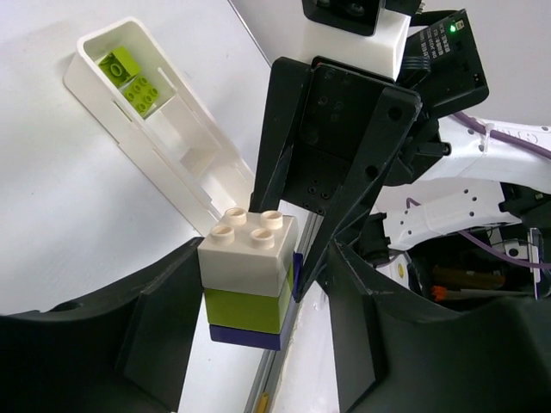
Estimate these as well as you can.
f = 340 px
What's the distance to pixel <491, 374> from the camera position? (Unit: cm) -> 3.9 cm from the camera.
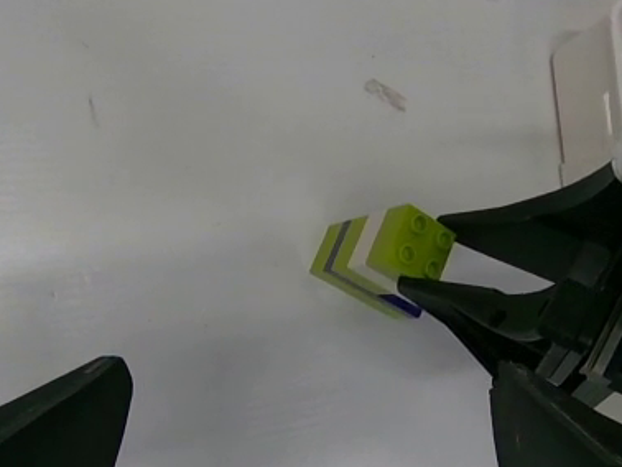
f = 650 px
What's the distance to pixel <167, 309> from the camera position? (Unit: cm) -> 33.7 cm from the camera.
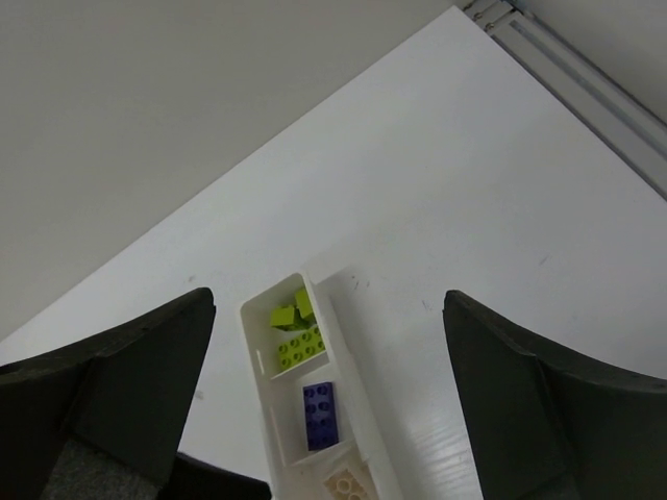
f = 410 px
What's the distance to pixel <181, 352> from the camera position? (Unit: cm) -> 12.3 cm from the camera.
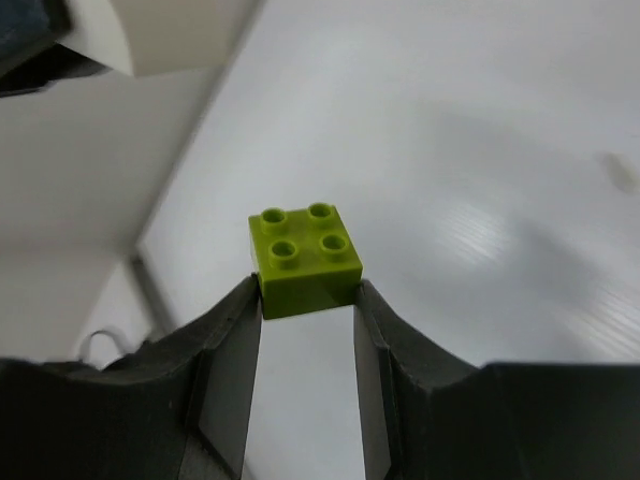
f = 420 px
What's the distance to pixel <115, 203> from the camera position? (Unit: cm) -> 66.9 cm from the camera.
